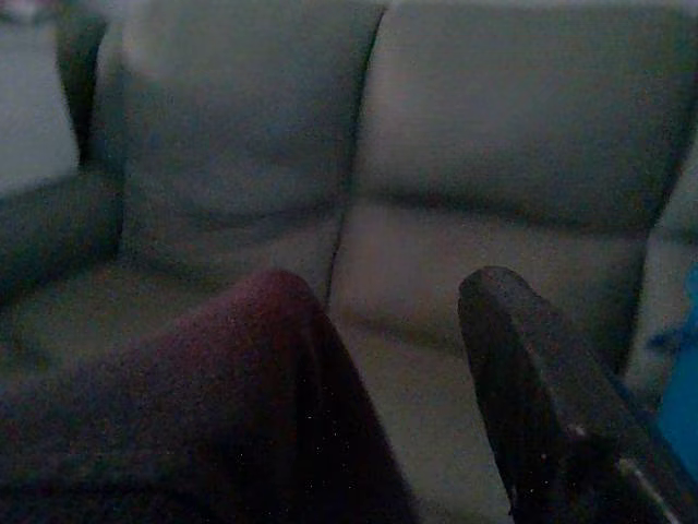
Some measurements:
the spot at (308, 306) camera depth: 9.0 centimetres
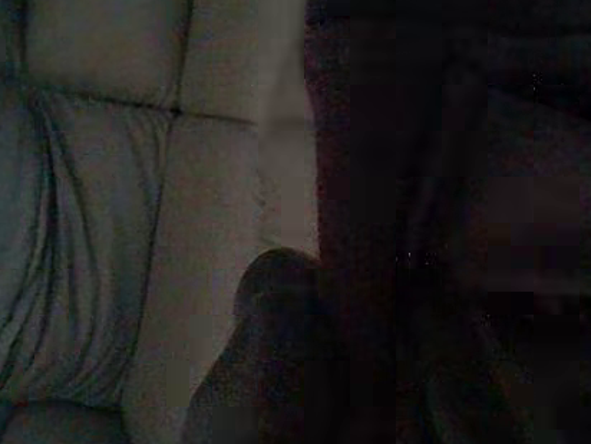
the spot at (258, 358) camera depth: 6.6 centimetres
